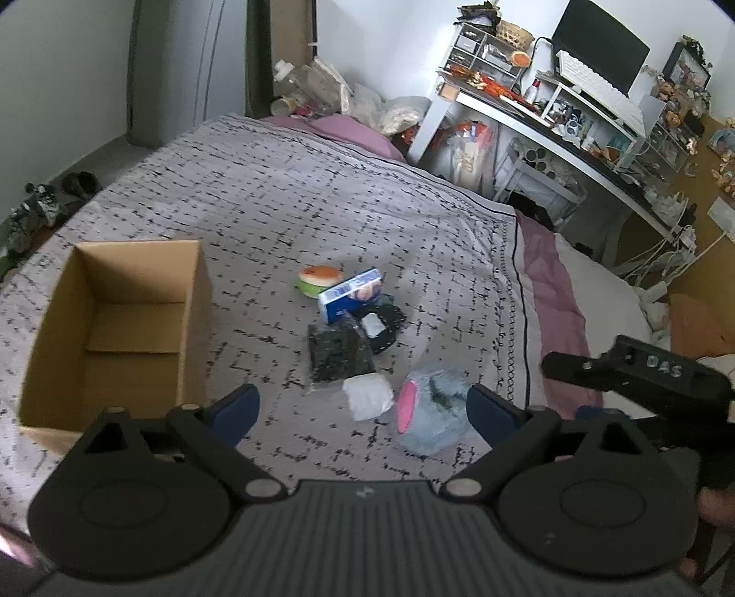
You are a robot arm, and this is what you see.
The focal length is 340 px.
What's the distance to the point at (513, 545) from the camera position?
It's 1.7 in away.
the depth at the point at (262, 82)?
Roughly 30.2 in.
Tell me how far into the scene the point at (115, 95) sits, measured from the camera.
About 41.4 in.
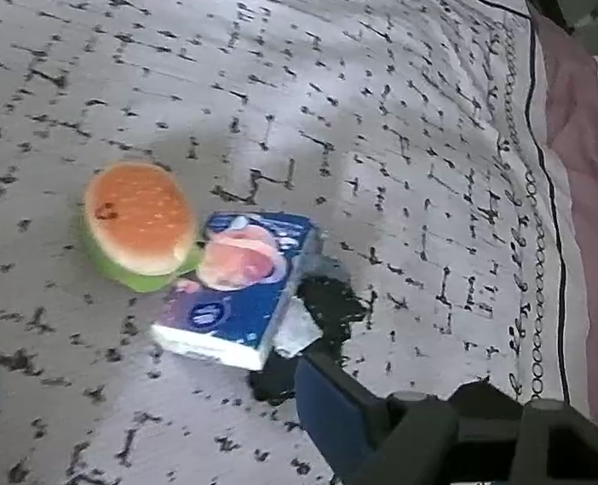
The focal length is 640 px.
What's the distance to the point at (138, 185) from the camera position?
It's 10.9 in away.
the depth at the point at (497, 151)?
Roughly 20.2 in.
Tell me how far into the scene the point at (158, 285) sits, measured from the camera.
About 10.8 in.
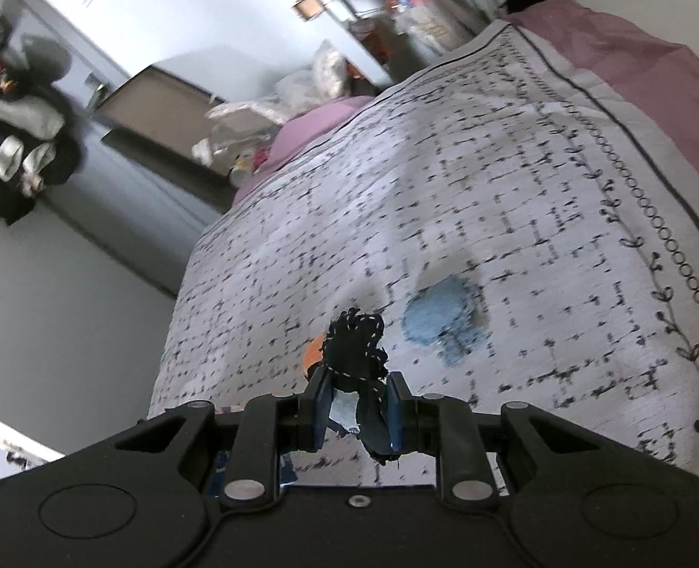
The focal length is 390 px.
What's the distance to the point at (113, 205) from the camera position?
It's 53.7 in away.
the depth at the point at (210, 24)?
Roughly 35.1 in.
Tell me how far into the scene the point at (378, 441) sits, measured from the camera.
About 4.9 in.
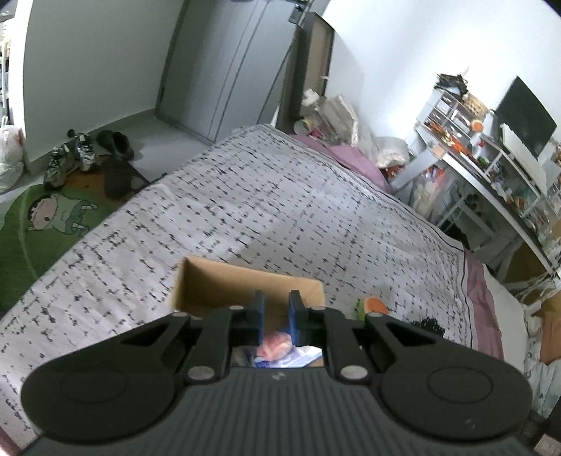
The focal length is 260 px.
What's the distance to the point at (118, 303) from the camera position?
It's 10.5 in away.
the depth at the point at (438, 220)?
Roughly 45.2 in.
Tell me how far into the scene the point at (167, 343) sits, measured from the camera.
About 2.8 in.
